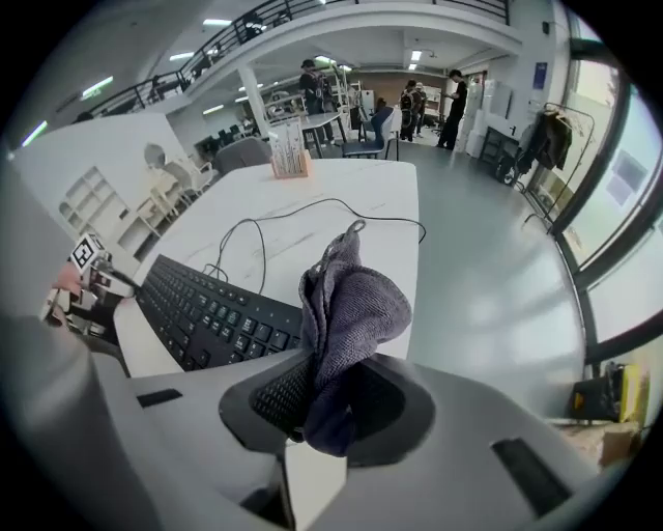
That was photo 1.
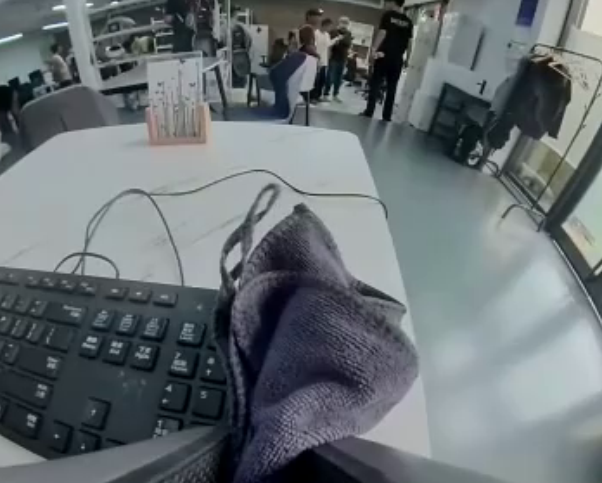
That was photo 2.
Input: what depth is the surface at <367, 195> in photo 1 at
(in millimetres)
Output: 273 mm.
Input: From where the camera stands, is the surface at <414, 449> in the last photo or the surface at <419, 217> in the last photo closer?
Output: The surface at <414, 449> in the last photo.
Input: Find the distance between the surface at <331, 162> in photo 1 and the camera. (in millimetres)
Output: 389 mm.
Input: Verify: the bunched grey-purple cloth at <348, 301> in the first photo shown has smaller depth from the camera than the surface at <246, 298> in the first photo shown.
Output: Yes.
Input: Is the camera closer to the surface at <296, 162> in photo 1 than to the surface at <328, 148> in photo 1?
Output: Yes.
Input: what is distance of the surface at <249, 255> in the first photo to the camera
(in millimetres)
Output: 231 mm.
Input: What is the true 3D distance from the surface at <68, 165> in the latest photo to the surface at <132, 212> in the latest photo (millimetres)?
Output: 253 mm.
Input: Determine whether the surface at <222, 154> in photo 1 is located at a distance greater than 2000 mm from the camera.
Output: No.
